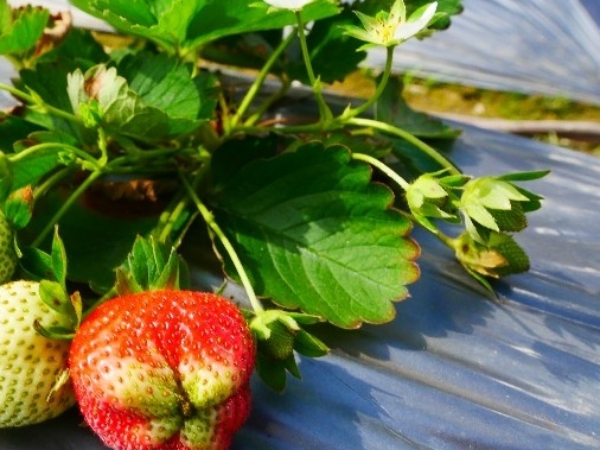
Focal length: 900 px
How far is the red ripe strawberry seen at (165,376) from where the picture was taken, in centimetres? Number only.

19.7

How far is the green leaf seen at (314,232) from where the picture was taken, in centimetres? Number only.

26.1

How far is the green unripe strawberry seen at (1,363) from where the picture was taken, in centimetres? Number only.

21.2

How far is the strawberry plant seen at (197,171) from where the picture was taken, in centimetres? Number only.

28.1

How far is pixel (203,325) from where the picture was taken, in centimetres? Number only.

20.5

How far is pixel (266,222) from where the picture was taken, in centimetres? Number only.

26.7

